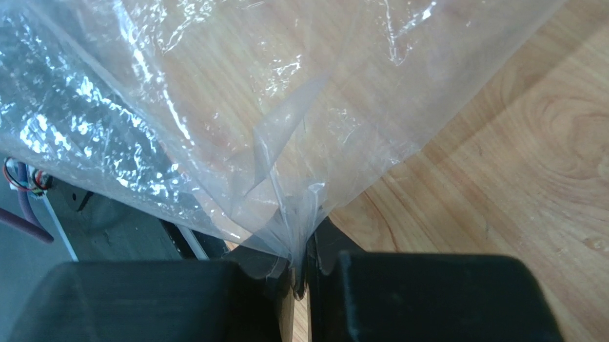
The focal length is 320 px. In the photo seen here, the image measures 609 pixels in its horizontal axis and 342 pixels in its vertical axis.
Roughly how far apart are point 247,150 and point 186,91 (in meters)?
0.06

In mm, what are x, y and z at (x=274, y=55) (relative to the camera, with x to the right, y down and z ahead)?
(-16, -61, 165)

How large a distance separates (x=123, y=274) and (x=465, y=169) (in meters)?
0.13

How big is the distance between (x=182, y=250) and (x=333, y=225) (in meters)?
0.15

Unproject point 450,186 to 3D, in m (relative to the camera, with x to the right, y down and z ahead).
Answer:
(0.060, 0.006, 0.130)

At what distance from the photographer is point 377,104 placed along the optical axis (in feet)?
0.46

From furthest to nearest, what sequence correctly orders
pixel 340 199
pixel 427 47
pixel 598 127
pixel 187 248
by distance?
pixel 187 248 → pixel 340 199 → pixel 427 47 → pixel 598 127

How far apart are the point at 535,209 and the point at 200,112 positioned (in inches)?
6.96

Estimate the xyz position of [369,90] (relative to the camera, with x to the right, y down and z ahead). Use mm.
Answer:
(30, -36, 143)

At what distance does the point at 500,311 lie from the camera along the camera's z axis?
3.1 centimetres

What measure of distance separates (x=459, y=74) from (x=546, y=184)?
0.05 m

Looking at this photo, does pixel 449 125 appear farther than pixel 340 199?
No

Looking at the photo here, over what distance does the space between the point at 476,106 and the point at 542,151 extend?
0.03m

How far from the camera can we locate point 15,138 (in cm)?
24.5

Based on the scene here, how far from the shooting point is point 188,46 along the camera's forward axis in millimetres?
194

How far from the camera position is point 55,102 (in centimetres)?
24.1

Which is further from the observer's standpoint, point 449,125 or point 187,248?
point 187,248

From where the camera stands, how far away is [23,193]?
12.27 inches

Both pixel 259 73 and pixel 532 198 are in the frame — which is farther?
pixel 259 73

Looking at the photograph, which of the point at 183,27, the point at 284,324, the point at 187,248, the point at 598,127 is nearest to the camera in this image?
the point at 284,324

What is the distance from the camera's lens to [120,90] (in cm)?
21.5

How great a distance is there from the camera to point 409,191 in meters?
0.14

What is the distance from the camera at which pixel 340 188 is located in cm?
15.3
